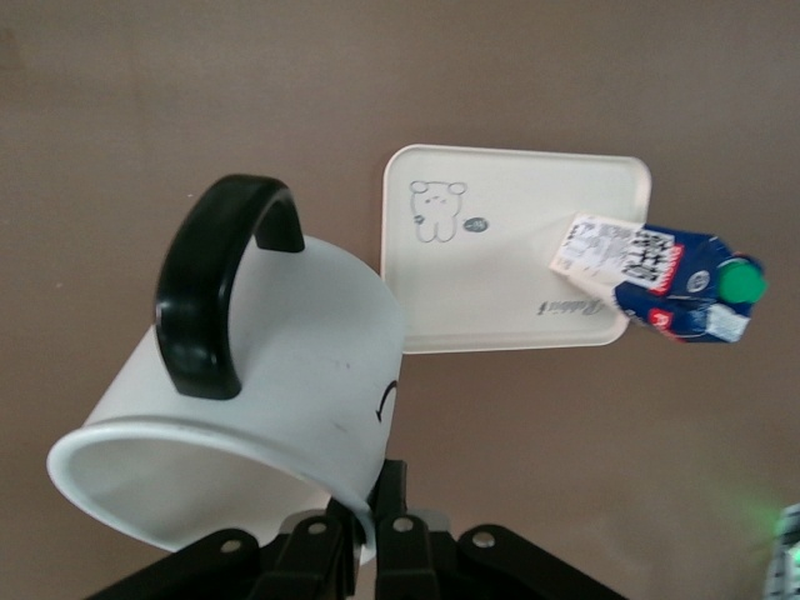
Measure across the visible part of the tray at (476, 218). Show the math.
Actual size ≈ 21.9 cm
Edges: (511, 349), (518, 151)
Size in pixels = sqrt((518 - 511)^2 + (349 - 151)^2) = 198 px
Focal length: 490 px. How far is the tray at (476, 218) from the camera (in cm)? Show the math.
Distance = focal length * actual size / size in pixels = 490 * 21.9 / 198 = 54.2 cm
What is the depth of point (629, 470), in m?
0.661
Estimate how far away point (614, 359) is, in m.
0.607
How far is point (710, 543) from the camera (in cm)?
73.7
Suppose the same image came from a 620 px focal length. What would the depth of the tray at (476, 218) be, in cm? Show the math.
Distance = focal length * actual size / size in pixels = 620 * 21.9 / 198 = 68.6 cm
